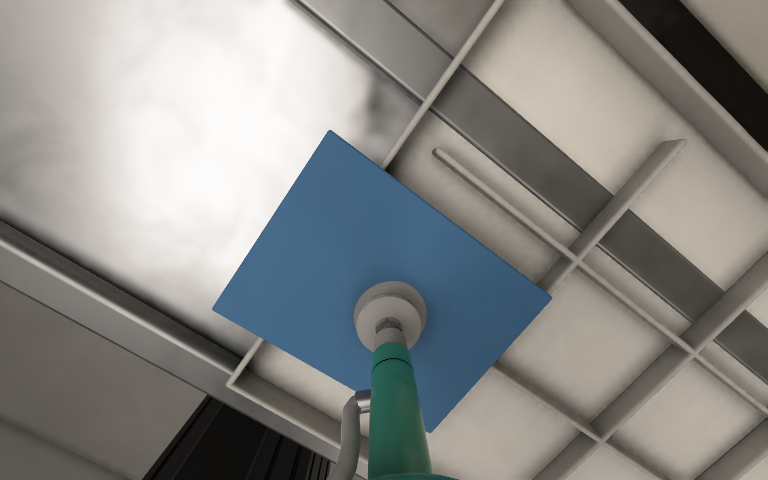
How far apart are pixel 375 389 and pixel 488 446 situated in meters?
0.177

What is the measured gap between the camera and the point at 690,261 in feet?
0.623

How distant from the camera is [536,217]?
0.180m

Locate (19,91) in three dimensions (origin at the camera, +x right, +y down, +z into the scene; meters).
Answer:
(-0.211, -0.086, 0.166)

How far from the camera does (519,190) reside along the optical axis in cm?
17.6

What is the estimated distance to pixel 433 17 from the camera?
163 millimetres

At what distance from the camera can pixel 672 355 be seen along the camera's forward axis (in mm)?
198

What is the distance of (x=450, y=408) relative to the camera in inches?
7.33

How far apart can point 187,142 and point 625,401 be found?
34.2 centimetres

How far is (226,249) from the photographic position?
0.190 metres

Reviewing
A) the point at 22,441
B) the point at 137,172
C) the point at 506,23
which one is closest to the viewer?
the point at 506,23

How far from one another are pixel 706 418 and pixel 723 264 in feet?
0.408

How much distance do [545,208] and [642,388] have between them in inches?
5.88

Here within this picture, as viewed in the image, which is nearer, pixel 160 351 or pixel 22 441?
pixel 160 351

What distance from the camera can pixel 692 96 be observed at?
0.154 meters

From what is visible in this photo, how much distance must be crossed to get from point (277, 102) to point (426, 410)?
213 millimetres

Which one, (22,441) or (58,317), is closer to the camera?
(58,317)

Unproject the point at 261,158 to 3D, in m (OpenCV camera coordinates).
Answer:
(-0.076, -0.051, 0.178)

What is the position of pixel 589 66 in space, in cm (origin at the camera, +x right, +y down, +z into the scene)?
(11.6, -9.8, 16.2)

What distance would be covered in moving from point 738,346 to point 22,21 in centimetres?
49.4

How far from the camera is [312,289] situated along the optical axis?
0.162 m

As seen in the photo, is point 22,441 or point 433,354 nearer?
point 433,354

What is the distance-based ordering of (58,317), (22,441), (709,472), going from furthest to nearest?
(22,441) → (58,317) → (709,472)
